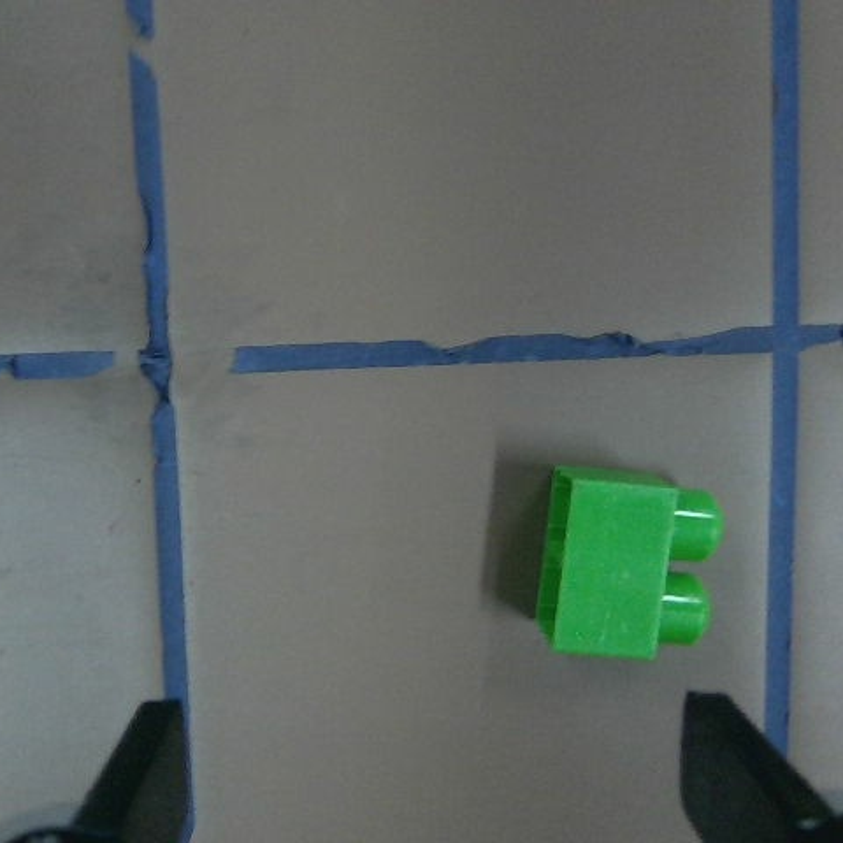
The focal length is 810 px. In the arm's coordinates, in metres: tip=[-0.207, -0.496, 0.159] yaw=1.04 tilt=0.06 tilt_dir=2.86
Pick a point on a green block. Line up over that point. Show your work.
Green block: at (613, 598)
Spot straight below the gripper: (407, 555)
Offset right in the picture ≈ 0.073 m
Offset up in the picture ≈ -0.009 m
Picture right, in the arm's axes = (cos(yaw), sin(yaw)) = (cos(1.04), sin(1.04)) = (0.506, 0.862)
Picture up, in the arm's axes = (-sin(yaw), cos(yaw)) = (-0.862, 0.506)
Move = offset right * picture right + offset up * picture up = 0.073 * (0.506, 0.862) + (-0.009) * (-0.862, 0.506) = (0.045, 0.058) m
Target = tip + move = (-0.207, -0.496) + (0.045, 0.058) = (-0.162, -0.438) m
Length of the move = sqrt(0.045^2 + 0.058^2) = 0.073 m
Lined up before the move (within 0.02 m)? 0.073 >= 0.02, so no
